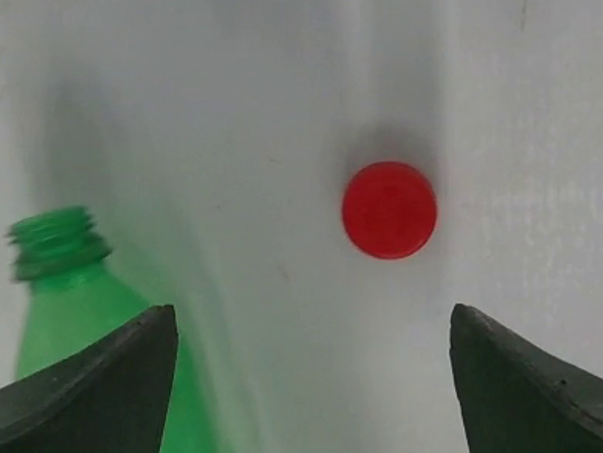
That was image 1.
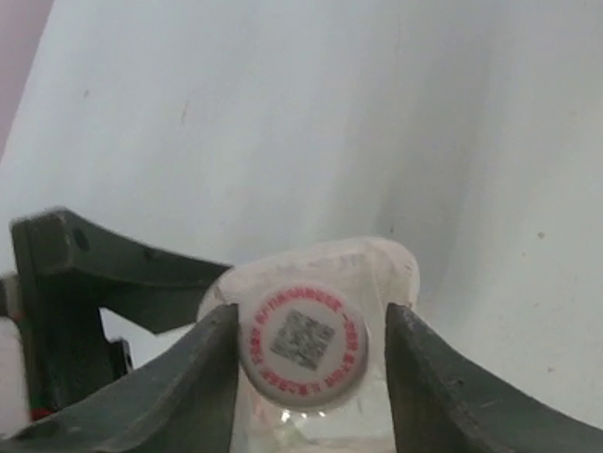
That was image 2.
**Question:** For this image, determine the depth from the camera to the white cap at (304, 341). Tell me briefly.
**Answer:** About 13.7 centimetres.

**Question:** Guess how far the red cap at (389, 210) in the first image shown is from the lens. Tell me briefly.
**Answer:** Somewhere near 20.0 centimetres.

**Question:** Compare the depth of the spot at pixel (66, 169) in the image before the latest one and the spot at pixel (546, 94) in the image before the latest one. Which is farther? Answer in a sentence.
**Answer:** The spot at pixel (66, 169) in the image before the latest one, it's more distant.

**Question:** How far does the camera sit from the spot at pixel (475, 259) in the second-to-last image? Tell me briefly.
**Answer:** 20.9 centimetres.

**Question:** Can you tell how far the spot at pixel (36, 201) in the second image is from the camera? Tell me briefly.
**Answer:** It's 63.5 centimetres away.

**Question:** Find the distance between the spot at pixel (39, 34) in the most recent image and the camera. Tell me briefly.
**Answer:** About 74.8 centimetres from the camera.

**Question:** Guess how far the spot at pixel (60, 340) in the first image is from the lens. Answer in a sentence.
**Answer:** The spot at pixel (60, 340) in the first image sits about 19.9 centimetres away.

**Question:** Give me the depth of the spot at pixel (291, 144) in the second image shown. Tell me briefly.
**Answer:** Its depth is about 50.4 centimetres.

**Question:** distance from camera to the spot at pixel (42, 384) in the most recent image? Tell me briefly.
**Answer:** I'd estimate 17.4 centimetres.

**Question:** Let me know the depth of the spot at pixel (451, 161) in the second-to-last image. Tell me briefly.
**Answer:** About 20.1 centimetres from the camera.

